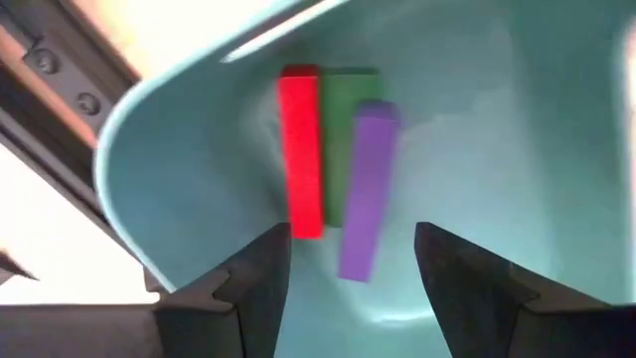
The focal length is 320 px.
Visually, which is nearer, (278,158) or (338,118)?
(338,118)

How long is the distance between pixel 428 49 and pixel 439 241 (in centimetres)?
8.4

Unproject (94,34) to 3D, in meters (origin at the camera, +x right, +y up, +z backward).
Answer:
(-0.101, 0.066, -0.143)

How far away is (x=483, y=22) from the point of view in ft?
0.405

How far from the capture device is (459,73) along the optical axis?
0.438 ft

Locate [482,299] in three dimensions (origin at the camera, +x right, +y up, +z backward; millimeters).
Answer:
(34, -25, -68)

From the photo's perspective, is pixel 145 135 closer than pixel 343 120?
Yes

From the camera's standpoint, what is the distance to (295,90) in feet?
0.398

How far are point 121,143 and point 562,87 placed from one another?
0.140 m

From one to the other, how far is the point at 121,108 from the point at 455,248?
3.40 inches

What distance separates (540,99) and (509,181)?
45 millimetres

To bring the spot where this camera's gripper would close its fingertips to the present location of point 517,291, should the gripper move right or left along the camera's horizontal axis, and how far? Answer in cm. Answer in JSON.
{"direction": "right", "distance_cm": 2.7}

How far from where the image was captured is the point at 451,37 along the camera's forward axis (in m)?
0.127

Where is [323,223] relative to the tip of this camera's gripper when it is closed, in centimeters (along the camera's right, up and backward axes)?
(-0.9, -0.1, -4.7)

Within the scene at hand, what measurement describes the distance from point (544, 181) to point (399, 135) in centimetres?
7.1

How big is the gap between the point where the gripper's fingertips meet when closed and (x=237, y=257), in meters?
0.045

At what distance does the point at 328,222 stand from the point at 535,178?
10.1 centimetres

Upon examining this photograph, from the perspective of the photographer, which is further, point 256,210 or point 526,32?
point 256,210

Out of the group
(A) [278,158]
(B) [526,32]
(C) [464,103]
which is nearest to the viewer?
(B) [526,32]

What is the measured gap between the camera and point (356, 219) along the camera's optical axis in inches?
5.42

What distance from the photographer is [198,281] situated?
0.065 m

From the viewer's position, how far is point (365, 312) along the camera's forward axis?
0.716 ft

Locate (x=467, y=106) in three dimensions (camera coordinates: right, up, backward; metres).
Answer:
(0.064, 0.033, -0.141)

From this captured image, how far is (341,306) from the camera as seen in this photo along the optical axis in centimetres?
20.9

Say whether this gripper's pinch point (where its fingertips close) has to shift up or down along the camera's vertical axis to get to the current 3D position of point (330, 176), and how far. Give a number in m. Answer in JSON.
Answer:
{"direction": "up", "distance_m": 0.022}

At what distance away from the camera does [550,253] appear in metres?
0.172

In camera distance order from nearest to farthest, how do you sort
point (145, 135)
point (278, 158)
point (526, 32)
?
point (145, 135)
point (526, 32)
point (278, 158)
